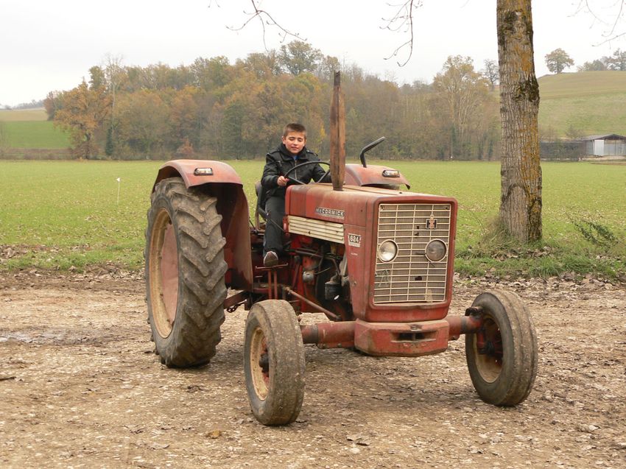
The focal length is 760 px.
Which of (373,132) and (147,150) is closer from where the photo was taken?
(373,132)

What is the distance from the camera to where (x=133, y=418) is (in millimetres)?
4543

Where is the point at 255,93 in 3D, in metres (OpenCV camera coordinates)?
(-4.55, -11.27, 60.75)

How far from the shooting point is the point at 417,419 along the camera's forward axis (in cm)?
462

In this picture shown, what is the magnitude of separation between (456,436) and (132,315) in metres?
4.56

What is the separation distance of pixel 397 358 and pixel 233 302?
4.63 feet

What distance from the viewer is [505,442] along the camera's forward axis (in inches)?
167

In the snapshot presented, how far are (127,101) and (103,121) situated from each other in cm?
346

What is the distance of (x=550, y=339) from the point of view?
22.5 ft

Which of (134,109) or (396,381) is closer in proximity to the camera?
(396,381)

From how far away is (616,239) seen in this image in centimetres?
1105

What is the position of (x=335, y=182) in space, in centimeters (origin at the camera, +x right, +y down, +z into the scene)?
(15, -36, 520)

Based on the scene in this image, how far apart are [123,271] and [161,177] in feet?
14.4

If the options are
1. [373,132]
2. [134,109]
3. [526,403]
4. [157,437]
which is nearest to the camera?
[157,437]

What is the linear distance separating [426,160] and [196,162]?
2733 inches

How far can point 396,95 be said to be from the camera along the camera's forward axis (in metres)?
69.6

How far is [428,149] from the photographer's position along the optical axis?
7400 centimetres

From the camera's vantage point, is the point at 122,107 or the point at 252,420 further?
the point at 122,107

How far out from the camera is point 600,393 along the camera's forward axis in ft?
17.1

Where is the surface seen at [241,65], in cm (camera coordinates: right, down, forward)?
(-724, -1717, 7762)

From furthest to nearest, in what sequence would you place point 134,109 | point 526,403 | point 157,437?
point 134,109 > point 526,403 > point 157,437

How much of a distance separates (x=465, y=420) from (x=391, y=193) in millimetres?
1526

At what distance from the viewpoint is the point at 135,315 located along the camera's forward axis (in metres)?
7.98
